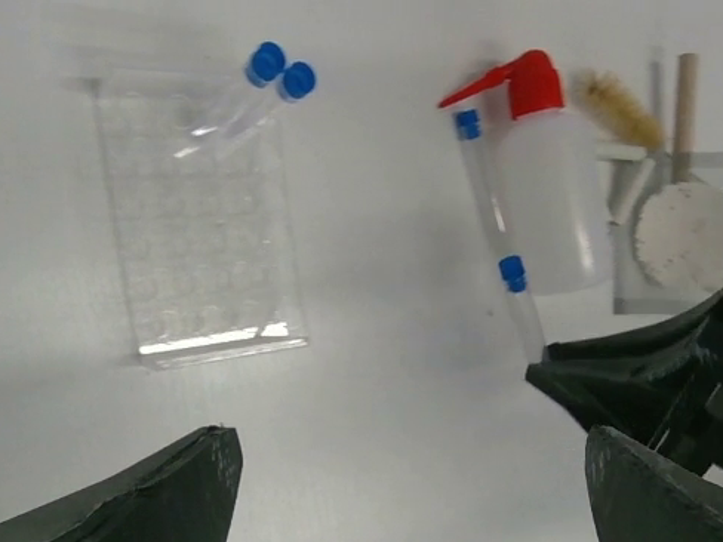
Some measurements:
Reading this image like a line of English text, which would you reach first, the blue cap located at (265, 65) or the squeeze bottle located at (544, 156)?
A. the squeeze bottle
B. the blue cap
B
Which direction, right or left, would you tug the squeeze bottle located at (544, 156) to get it nearer the middle of the image?
A. right
B. left
B
If both were the same real size, which would look bigger in the photo: the squeeze bottle located at (544, 156) or the blue cap located at (265, 65)?
A. the squeeze bottle
B. the blue cap
B
With two side-by-side cameras at this spot, which would have the bigger pixel offset between views: the blue cap located at (265, 65) or the squeeze bottle located at (544, 156)?
A. the squeeze bottle
B. the blue cap
B
